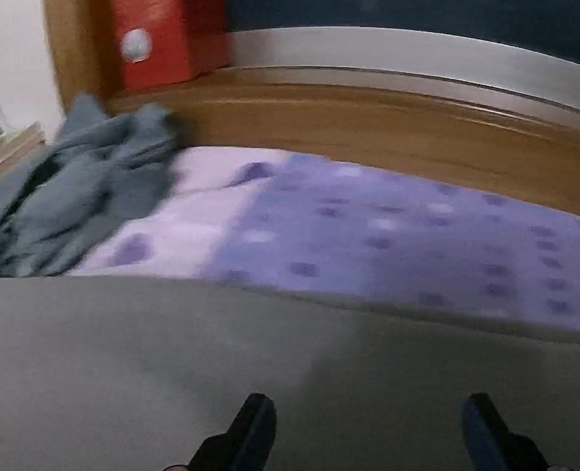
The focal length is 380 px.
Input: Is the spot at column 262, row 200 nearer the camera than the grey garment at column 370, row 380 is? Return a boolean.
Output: False
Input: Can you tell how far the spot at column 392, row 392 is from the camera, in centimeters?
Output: 16.3 cm.
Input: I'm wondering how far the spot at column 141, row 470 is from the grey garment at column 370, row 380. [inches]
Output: roughly 4.8 in
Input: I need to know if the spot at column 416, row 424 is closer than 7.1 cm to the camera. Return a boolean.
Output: False
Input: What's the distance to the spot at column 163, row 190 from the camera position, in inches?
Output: That's 13.5 in.
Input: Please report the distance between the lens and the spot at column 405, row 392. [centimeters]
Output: Approximately 16.2 cm.
